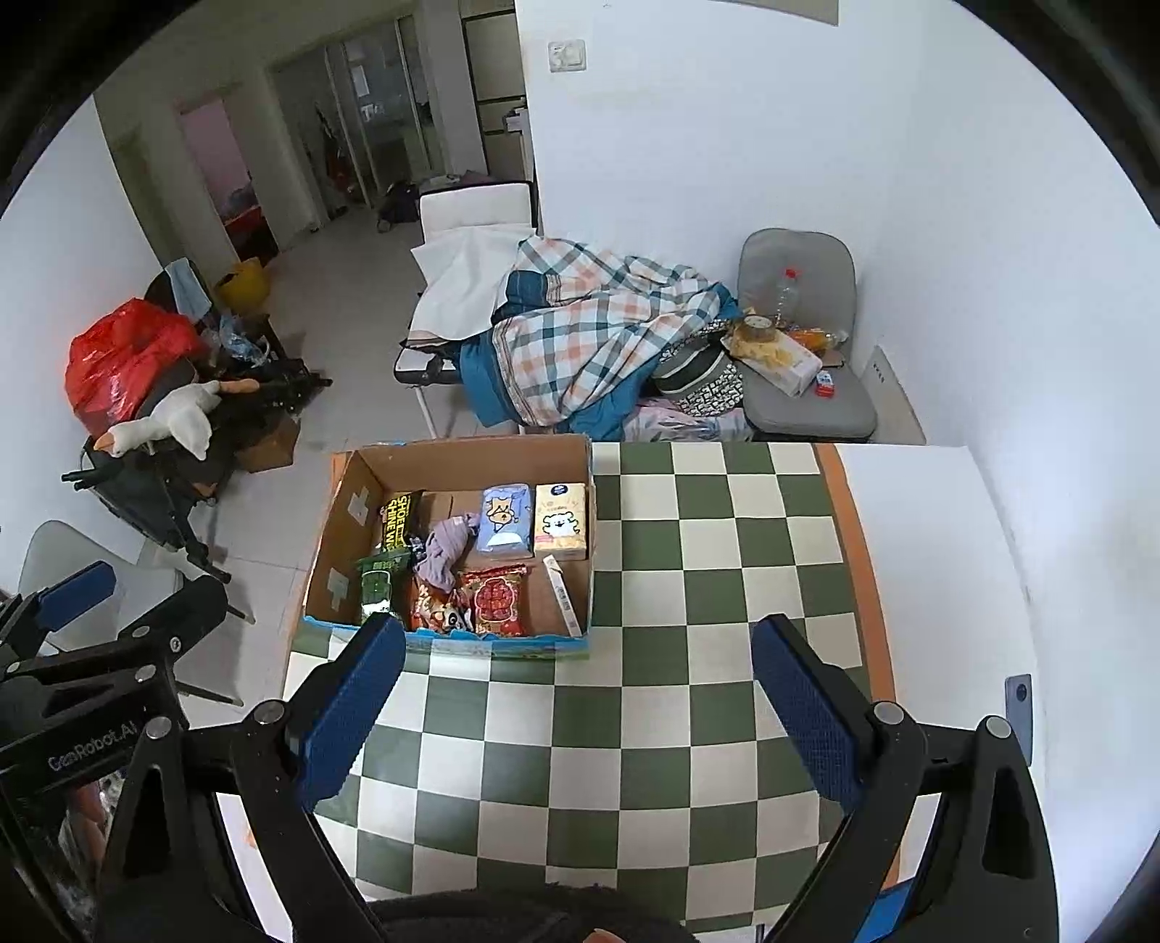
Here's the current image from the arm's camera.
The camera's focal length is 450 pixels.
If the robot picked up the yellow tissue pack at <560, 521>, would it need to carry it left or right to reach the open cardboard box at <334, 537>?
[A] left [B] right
A
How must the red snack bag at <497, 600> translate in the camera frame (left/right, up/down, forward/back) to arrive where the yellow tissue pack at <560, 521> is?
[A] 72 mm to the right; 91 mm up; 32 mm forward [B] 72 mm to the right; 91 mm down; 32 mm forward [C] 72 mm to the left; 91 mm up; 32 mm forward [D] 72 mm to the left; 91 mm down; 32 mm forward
A
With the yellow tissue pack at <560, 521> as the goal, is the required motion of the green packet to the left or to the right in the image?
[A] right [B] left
A
